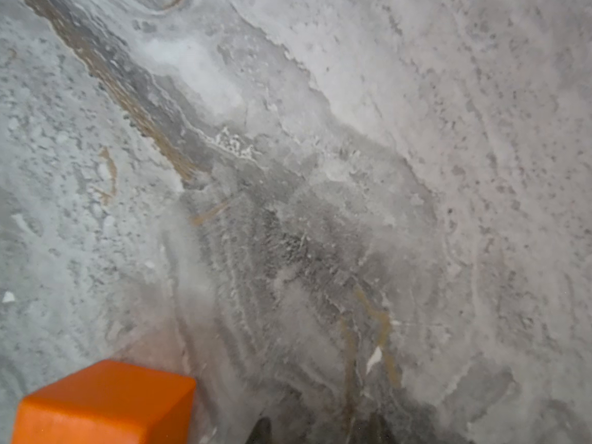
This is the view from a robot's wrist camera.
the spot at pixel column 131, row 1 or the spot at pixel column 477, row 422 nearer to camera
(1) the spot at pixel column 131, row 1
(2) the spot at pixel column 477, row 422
(2)

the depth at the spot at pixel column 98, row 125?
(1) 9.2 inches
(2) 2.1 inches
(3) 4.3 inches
(3)

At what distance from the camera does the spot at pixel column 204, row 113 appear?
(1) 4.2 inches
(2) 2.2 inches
(1)

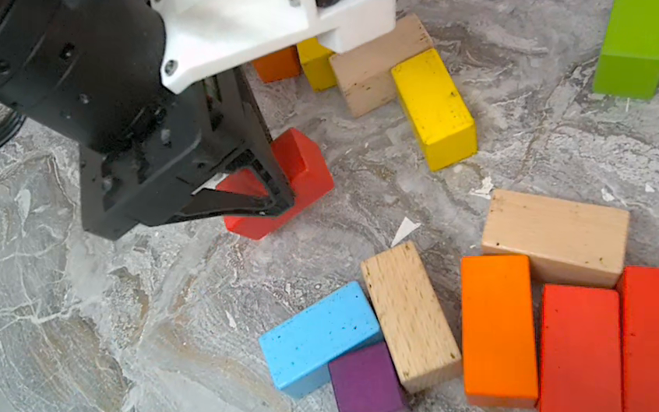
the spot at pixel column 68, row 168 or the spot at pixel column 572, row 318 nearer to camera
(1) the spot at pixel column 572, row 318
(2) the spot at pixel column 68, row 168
(1)

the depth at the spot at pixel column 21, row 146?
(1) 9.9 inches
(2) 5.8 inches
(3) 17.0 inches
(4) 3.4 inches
(3)

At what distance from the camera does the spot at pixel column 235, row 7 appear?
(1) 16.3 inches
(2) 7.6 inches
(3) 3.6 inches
(2)

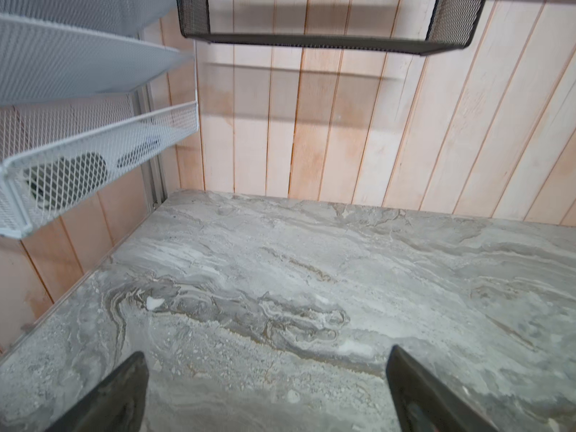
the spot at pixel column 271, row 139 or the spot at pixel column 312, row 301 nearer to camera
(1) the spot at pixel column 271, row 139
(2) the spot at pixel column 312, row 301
(2)

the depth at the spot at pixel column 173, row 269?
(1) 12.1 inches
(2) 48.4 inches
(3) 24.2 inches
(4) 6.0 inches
(1)

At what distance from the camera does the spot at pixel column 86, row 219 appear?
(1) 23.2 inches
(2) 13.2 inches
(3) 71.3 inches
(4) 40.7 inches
(2)

